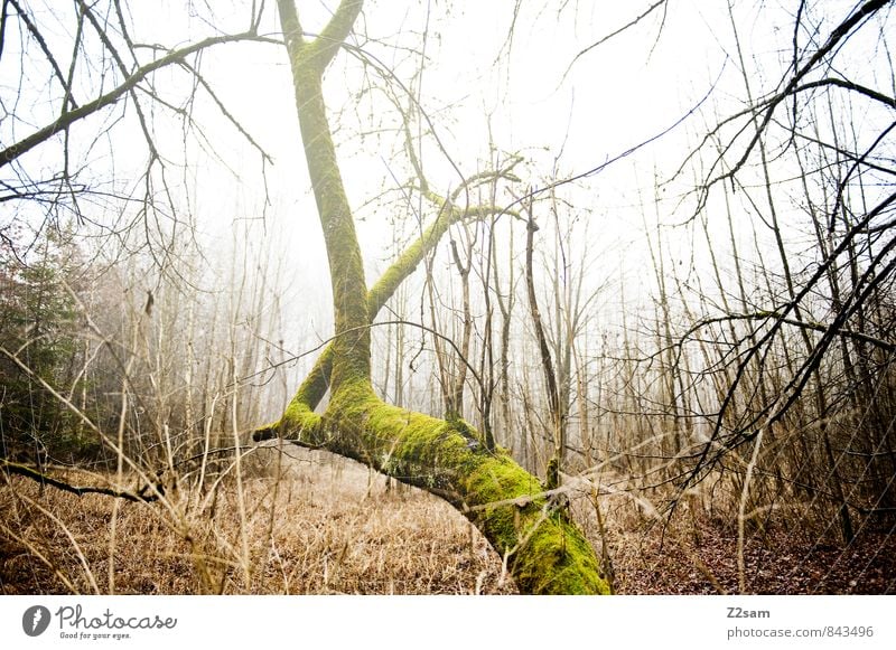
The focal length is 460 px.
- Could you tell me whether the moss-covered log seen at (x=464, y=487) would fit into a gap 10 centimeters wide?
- no
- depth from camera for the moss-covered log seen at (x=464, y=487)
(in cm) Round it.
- 167 centimeters
